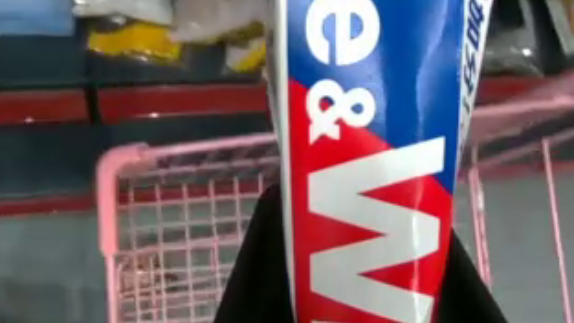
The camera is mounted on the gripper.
[request] Looking at this photo, what's the depth of pixel (98,294) in millimetres?
[reply] 1060mm.
[request] Looking at this photo, what's the depth of pixel (39,50) in millimetres?
[reply] 658mm.
[request] Looking at this photo, what's the depth of pixel (8,182) in millimetres?
[reply] 998mm.
